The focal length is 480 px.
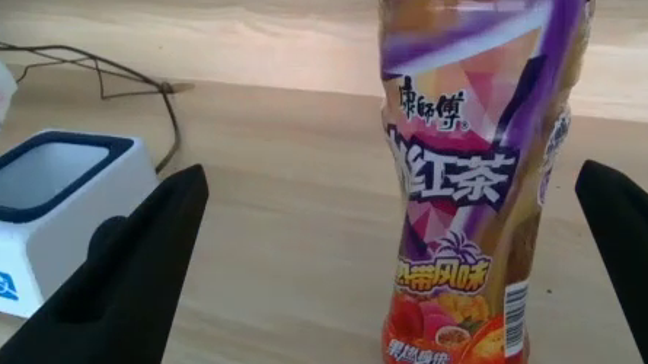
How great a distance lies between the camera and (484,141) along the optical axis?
12.8 cm

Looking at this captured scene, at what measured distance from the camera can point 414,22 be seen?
0.126 meters

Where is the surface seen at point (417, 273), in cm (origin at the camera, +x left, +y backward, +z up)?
(-3.3, -17.0, -3.3)

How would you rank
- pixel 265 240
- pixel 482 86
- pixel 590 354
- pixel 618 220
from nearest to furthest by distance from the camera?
1. pixel 618 220
2. pixel 482 86
3. pixel 590 354
4. pixel 265 240

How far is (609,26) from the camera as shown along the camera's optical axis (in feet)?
1.401

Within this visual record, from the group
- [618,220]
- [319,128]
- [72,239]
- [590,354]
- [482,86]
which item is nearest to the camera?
[618,220]

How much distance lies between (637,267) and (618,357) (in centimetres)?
16.4

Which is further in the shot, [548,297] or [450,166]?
[548,297]

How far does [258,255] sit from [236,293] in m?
0.036

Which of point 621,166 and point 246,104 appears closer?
point 621,166

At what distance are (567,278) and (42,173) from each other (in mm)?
318

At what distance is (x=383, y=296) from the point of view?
0.270 m

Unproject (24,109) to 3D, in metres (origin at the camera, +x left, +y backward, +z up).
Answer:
(0.369, -0.626, 0.088)

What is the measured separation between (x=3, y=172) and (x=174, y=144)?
0.619ft

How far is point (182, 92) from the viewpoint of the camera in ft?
2.121

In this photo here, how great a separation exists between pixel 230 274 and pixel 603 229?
0.765 ft

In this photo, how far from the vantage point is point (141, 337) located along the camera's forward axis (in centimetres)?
8.6

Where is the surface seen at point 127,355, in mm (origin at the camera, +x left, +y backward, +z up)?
(32, -80, -29)

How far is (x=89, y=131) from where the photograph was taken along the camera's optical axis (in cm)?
54.6

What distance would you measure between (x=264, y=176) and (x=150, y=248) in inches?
12.60

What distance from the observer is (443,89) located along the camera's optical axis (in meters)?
0.125

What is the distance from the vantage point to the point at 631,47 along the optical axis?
0.426 metres

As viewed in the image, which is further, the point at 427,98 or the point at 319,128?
the point at 319,128
